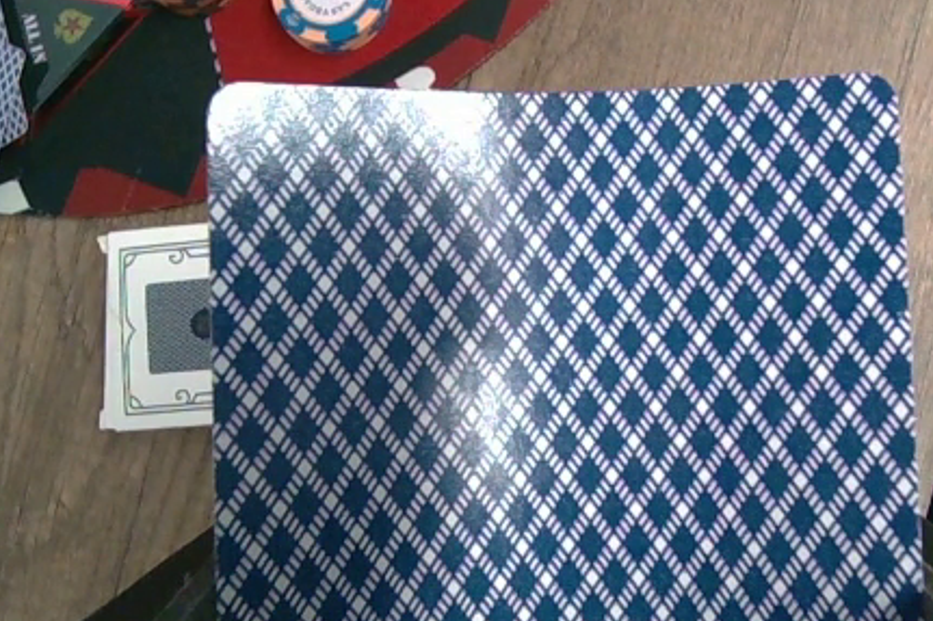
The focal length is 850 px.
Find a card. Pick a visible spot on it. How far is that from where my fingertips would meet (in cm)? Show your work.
Where the fingertips would meet: pixel (572, 541), depth ≈ 9.5 cm
Card: pixel (156, 267), depth ≈ 27.1 cm
Forward = object depth − fingertip depth = 27.1 − 9.5 = 17.6 cm
Right of the fingertips ≈ -13.3 cm
Down from the fingertips ≈ -2.4 cm
Straight-line distance = √(forward² + right² + down²) = √(17.6² + (-13.3)² + (-2.4)²) = 22.2 cm
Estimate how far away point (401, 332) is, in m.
0.071
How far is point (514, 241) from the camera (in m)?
0.072
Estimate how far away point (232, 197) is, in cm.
7.0
